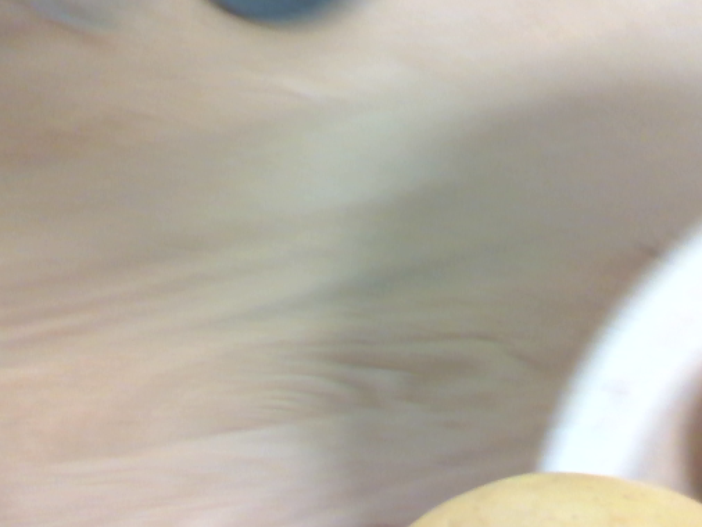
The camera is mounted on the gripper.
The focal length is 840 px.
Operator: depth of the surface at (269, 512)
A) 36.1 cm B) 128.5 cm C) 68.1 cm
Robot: A)
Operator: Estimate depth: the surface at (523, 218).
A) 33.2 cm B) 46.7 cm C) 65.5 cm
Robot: A)
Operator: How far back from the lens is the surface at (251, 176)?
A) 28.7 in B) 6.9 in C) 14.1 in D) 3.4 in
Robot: C)
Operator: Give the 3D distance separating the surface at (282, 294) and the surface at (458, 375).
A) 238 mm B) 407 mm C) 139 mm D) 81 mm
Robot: D)
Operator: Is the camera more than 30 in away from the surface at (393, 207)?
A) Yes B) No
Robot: B)
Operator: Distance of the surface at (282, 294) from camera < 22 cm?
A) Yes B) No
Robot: B)
